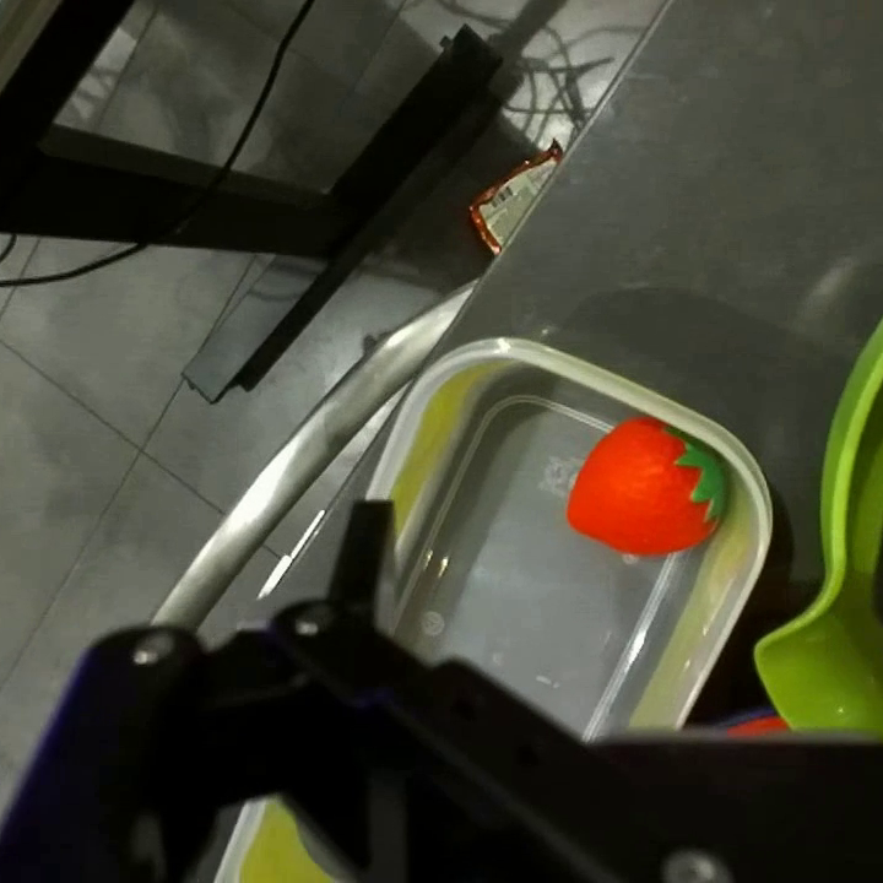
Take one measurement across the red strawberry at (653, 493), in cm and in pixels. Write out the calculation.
True size ≈ 4.5 cm
Edges: (585, 459), (716, 525)
Apparent size = √((716 - 585)² + (525 - 459)²) = 147 px
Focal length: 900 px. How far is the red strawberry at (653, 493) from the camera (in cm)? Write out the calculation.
Depth = focal length × true size / apparent size = 900 × 4.5 / 147 = 27.6 cm
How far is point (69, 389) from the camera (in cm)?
137.2
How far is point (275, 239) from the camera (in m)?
0.975
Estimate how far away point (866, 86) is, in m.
0.283
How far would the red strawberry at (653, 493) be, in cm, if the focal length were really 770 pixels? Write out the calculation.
Depth = focal length × true size / apparent size = 770 × 4.5 / 147 = 23.6 cm
